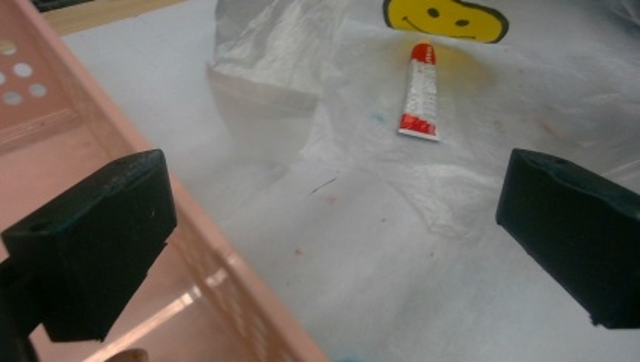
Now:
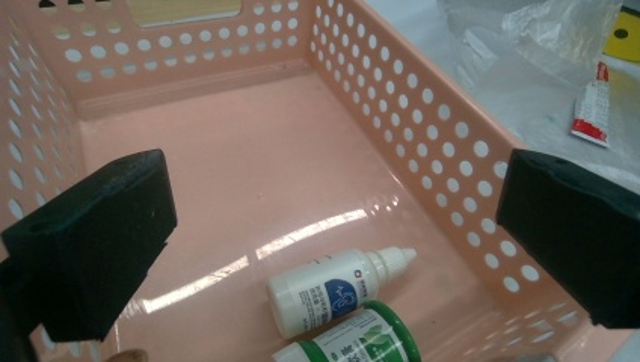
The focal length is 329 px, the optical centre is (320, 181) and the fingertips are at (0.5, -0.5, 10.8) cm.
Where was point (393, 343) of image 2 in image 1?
out of view
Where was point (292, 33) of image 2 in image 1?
[31, 82]
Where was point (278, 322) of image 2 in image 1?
out of view
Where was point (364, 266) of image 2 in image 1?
out of view
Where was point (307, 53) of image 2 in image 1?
[68, 101]
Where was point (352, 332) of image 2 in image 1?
out of view
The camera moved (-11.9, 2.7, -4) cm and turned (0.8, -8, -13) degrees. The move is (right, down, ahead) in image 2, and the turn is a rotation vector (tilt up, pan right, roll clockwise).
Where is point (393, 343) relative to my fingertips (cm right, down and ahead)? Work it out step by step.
Match in image 1: out of view, so can't triangulate
Estimated depth ≈ 13.6 cm
Right of the camera = (x - centre x) * depth / focal length = (393 - 320) * 13.6 / 329 = 3.0 cm
Down from the camera = (y - centre y) * depth / focal length = (343 - 181) * 13.6 / 329 = 6.7 cm
Offset = (right, down, depth) - fingertips = (3.0, 6.7, 13.6) - (0.5, -0.5, 10.8) = (2.5, 7.2, 2.8) cm
Between the fingers? no
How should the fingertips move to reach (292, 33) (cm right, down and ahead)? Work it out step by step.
Match in image 1: (31, 82)
Lens distortion: small
With the camera's turn undone = (31, 82) rotated by (-0.8, 8, 13) degrees = (130, 45)
Shift in x = 130 - 292 = -162 px
Pixels from centre = 130 - 320 = -190 px
Depth = (focal length * move right - pixels from centre * move ahead) / shift = (329 * (-11.9) - (-190) * (-4)) / (-162) = (-3915.1 - 760) / (-162) = -4675.1 / (-162) = 28.9 cm
Right of the camera = (x - centre x) * depth / focal length = (292 - 320) * 28.9 / 329 = -2.5 cm
Down from the camera = (y - centre y) * depth / focal length = (33 - 181) * 28.9 / 329 = -13.0 cm
Offset = (right, down, depth) - fingertips = (-2.5, -13.0, 28.9) - (0.5, -0.5, 10.8) = (-3.0, -12.5, 18.1) cm
Between the fingers? no
